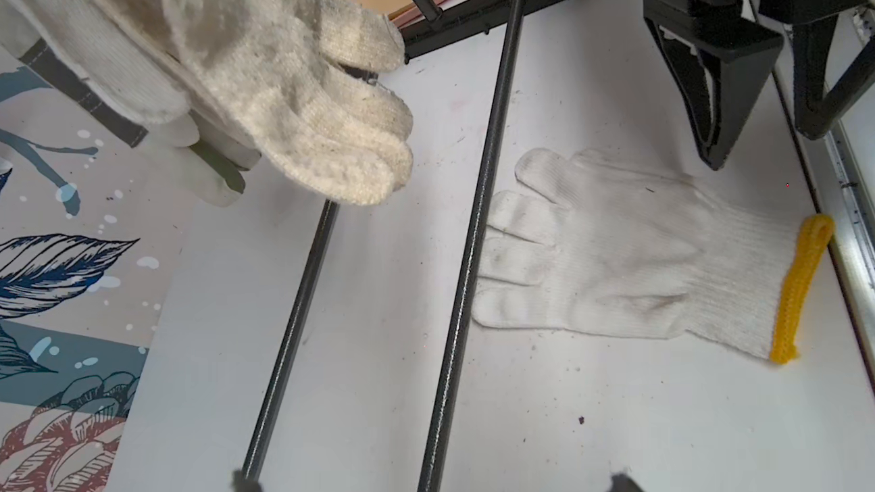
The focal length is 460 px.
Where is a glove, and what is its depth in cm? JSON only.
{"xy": [628, 255], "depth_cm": 28.5}
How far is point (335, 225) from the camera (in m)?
0.48
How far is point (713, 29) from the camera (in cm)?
18.1
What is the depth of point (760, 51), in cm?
17.4
